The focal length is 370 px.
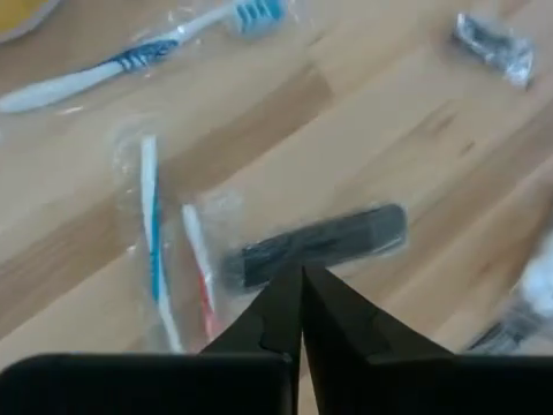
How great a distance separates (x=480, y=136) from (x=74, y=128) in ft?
0.885

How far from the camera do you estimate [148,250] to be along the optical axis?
0.207 m

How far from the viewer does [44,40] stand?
18.7 cm

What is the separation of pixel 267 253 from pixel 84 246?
4.03 inches

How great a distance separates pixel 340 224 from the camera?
9.57 inches

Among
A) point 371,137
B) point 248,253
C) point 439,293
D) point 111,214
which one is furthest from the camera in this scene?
point 439,293

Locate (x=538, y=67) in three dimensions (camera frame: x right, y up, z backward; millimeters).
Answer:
(203, 109, -290)

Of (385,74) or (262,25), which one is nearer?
(262,25)

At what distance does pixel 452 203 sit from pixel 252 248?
0.494 feet

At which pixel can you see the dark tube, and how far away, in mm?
(316,243), 238 mm

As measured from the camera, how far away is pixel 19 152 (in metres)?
0.186

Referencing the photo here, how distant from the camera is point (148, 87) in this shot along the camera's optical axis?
0.204 metres

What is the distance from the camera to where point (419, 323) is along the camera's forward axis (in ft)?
0.873

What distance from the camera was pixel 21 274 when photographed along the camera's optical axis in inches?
7.43

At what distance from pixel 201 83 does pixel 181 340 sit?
0.148m

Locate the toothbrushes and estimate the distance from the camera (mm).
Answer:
(157,247), 207 mm

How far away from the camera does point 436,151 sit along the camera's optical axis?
0.866 feet

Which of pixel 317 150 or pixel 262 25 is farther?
pixel 317 150

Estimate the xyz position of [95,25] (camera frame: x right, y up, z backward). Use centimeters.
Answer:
(-9.5, 9.5, -19.4)
